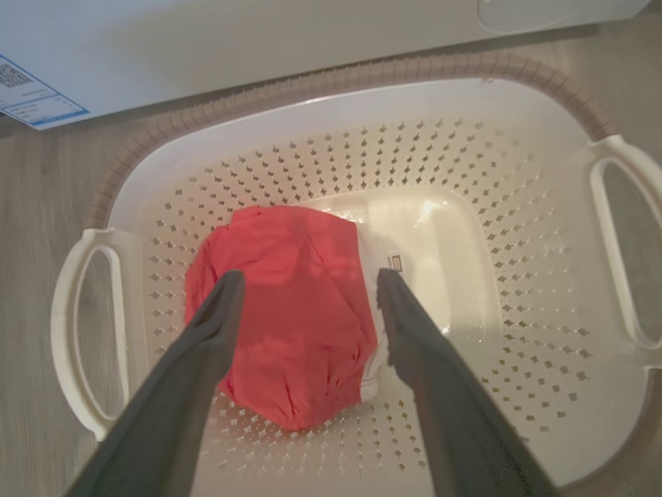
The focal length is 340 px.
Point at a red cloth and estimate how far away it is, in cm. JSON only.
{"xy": [306, 335], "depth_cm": 24.9}
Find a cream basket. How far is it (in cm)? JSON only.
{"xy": [450, 149], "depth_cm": 23.3}
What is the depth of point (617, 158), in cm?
15.3
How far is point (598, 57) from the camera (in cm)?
34.9
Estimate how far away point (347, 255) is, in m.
0.290
